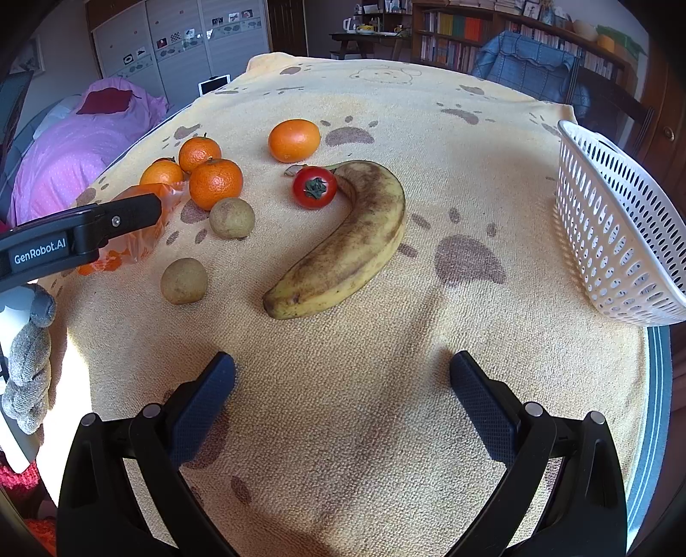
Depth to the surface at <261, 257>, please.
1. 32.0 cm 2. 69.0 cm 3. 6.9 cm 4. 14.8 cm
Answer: 4
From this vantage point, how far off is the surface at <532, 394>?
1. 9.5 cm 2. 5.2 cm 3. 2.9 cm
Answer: 1
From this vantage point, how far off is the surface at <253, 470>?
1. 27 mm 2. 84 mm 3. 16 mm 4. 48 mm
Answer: 2
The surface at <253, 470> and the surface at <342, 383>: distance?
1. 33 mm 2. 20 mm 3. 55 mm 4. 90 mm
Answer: 3
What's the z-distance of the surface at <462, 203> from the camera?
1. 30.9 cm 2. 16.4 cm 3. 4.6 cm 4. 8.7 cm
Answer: 2
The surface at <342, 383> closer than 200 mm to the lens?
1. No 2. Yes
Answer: 2
